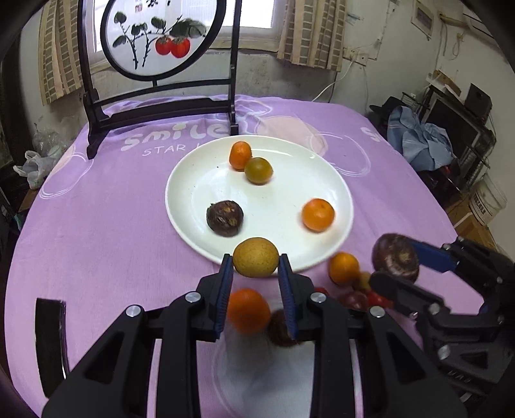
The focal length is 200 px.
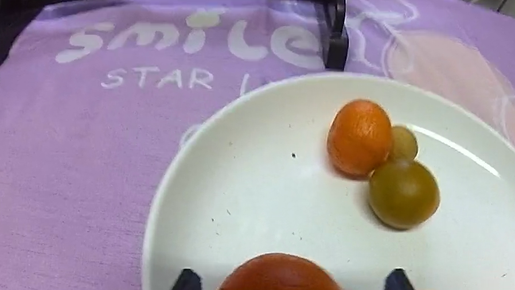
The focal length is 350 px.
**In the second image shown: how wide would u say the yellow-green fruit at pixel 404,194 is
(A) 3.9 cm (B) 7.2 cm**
A

